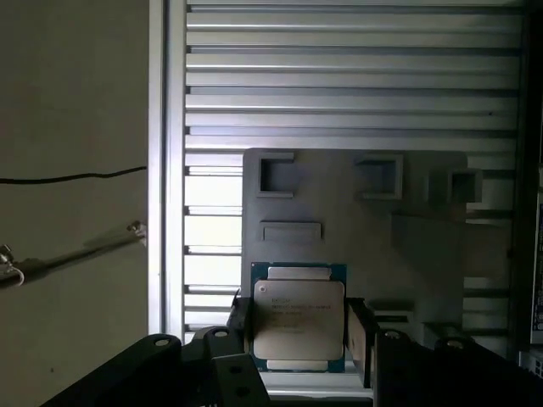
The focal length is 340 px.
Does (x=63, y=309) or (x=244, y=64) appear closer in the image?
(x=244, y=64)

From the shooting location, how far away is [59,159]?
3.824 ft

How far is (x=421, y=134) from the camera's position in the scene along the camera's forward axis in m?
0.327

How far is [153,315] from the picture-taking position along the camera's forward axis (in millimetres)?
336

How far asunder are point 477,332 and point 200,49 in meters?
0.395

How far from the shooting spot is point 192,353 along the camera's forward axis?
0.110m

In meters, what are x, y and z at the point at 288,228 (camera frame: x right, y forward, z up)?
(0.016, 0.316, -0.020)

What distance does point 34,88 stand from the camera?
1.159 meters

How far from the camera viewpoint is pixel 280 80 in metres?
0.328

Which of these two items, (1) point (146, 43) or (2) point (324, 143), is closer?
(2) point (324, 143)

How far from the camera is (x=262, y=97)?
0.328 metres

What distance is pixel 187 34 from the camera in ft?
1.075

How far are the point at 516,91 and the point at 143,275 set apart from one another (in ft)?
3.776

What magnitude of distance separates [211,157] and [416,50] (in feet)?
0.739

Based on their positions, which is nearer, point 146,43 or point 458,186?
point 458,186

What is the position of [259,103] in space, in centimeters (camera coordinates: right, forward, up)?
(-1.3, 32.9, 10.2)

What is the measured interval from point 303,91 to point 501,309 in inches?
11.56
